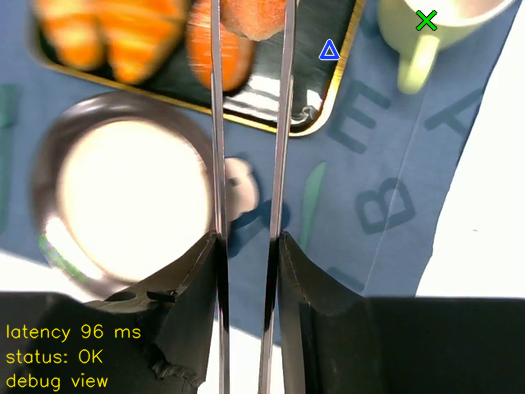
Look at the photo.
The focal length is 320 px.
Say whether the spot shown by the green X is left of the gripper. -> no
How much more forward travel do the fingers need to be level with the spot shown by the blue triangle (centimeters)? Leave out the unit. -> 21.6
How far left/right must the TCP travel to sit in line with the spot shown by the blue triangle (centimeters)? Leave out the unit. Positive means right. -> +6.7
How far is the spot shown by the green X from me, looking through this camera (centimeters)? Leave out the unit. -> 20.1
